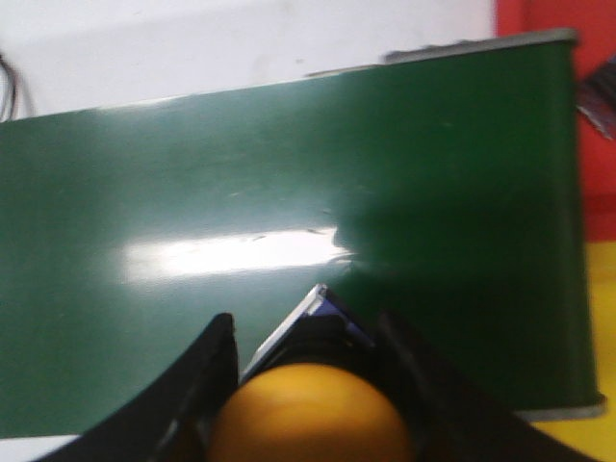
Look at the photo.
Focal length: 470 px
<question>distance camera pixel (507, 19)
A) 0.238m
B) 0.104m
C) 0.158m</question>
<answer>A</answer>
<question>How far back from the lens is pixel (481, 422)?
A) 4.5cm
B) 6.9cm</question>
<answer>B</answer>
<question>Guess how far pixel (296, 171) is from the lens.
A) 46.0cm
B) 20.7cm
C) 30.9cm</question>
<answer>B</answer>
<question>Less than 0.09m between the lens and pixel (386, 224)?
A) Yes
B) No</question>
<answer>B</answer>
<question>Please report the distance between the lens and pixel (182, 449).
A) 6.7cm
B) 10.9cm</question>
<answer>A</answer>
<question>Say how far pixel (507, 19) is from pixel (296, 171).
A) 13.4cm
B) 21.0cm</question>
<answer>A</answer>
